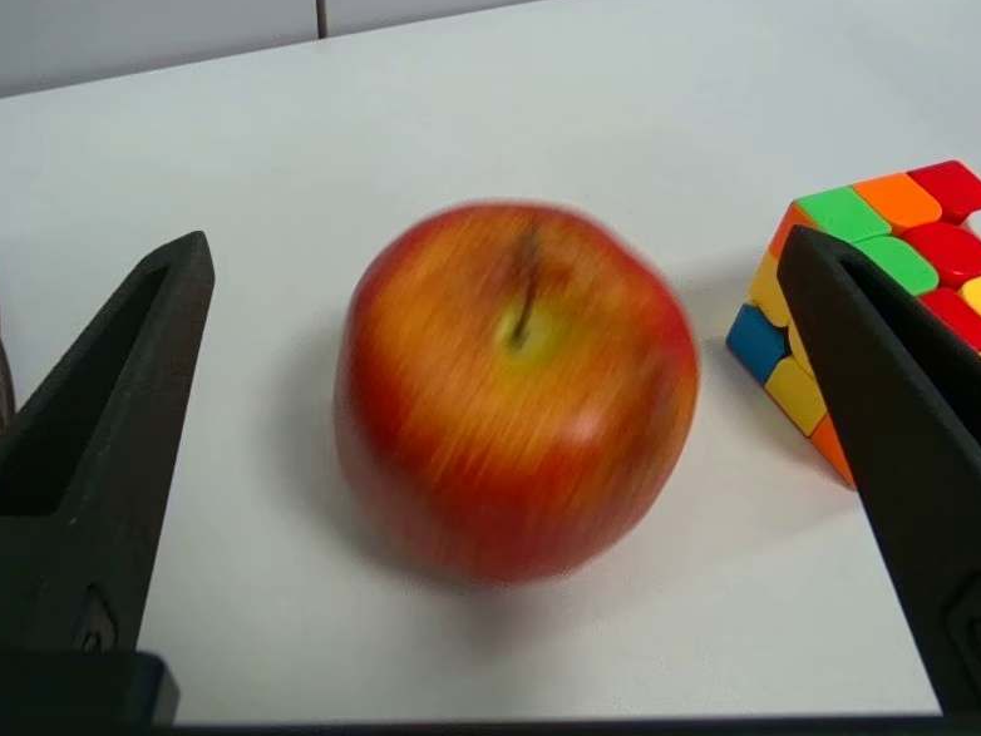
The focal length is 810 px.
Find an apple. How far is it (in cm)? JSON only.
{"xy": [517, 368], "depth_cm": 15.5}
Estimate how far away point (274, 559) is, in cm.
19.8
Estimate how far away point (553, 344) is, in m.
0.158
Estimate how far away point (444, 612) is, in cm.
19.2
